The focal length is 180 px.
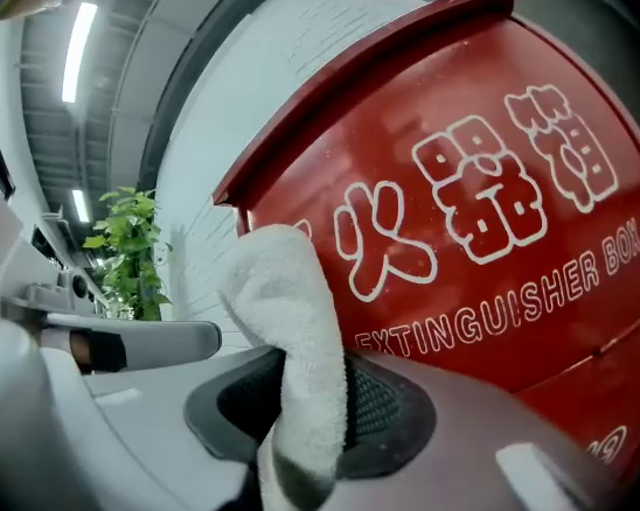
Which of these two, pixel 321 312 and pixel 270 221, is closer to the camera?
pixel 321 312

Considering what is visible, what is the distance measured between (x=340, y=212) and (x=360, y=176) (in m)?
0.025

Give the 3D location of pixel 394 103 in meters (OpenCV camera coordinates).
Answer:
(0.046, -0.094, 0.085)

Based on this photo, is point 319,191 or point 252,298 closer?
point 252,298

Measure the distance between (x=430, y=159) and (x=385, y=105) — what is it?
1.93 inches

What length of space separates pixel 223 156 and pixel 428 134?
0.895 meters

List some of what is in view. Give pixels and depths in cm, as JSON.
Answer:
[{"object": "cloth", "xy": [293, 341], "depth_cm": 7.9}]

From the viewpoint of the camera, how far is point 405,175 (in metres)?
0.084

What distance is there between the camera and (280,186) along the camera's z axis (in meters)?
0.141

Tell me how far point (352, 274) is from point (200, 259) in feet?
3.209

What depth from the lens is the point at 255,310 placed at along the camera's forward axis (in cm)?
9.0

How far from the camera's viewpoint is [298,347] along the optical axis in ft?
0.253

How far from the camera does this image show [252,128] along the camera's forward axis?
1.859ft

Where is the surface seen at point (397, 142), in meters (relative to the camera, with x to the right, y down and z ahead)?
(0.044, -0.064, 0.085)

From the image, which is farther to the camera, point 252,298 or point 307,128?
point 307,128

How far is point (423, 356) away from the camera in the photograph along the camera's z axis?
0.076 meters

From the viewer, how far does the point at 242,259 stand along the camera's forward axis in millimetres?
99

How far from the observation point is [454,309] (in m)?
0.070
